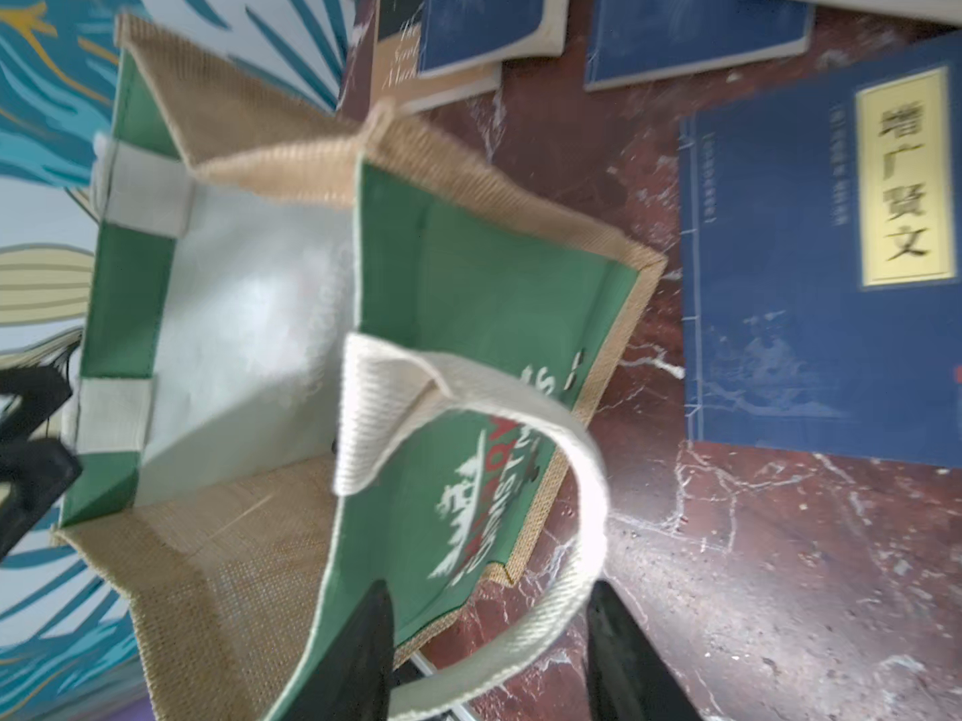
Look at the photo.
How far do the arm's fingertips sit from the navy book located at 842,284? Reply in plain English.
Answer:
The navy book located at 842,284 lies roughly 23.9 centimetres from the fingertips.
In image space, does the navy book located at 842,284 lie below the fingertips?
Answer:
No.
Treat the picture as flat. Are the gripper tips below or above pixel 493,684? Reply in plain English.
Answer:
The gripper tips appear above pixel 493,684 in the picture.
